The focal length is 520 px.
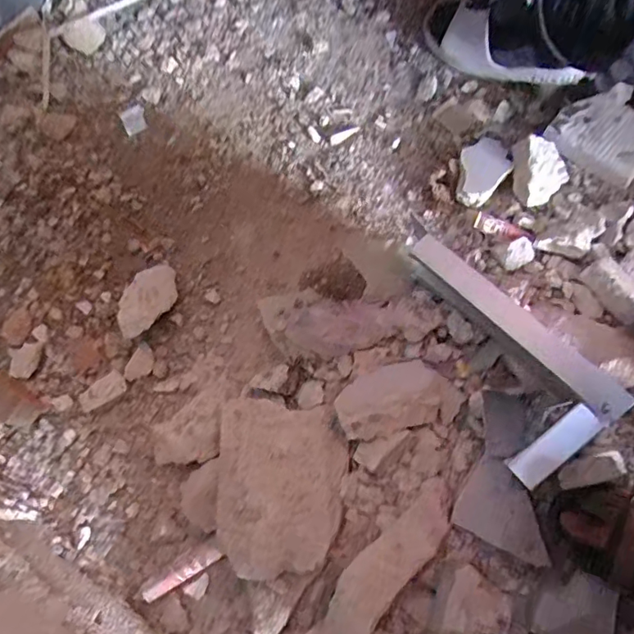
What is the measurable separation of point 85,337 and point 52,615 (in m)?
0.375

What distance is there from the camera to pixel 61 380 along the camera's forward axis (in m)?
0.725

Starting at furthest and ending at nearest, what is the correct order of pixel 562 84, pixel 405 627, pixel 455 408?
pixel 562 84, pixel 455 408, pixel 405 627

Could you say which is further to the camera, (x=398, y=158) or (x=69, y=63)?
(x=69, y=63)

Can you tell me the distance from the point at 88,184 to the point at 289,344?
432mm

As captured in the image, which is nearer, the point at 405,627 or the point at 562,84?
the point at 405,627

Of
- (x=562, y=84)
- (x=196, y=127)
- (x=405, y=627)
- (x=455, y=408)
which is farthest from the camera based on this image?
(x=196, y=127)

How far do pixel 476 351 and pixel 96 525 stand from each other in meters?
0.520

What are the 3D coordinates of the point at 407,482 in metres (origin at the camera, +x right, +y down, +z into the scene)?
(0.105, 0.192, 0.598)

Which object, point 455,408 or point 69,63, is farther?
point 69,63

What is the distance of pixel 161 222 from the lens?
0.774m

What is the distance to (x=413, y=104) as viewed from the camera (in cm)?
81.3

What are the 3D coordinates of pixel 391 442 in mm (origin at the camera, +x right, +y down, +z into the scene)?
(85, 144, 590)

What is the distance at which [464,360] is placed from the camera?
0.644m

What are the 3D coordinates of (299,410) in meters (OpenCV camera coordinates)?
(-0.022, 0.115, 0.633)

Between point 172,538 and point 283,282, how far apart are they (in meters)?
0.358

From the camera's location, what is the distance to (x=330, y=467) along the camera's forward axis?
60.1 centimetres

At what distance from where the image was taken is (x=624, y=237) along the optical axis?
2.243ft

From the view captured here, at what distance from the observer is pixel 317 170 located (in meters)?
0.808

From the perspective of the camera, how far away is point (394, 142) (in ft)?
2.587

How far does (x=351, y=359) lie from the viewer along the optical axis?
662 millimetres

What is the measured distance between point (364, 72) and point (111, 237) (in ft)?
1.591

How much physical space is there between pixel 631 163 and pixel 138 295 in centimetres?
70.1
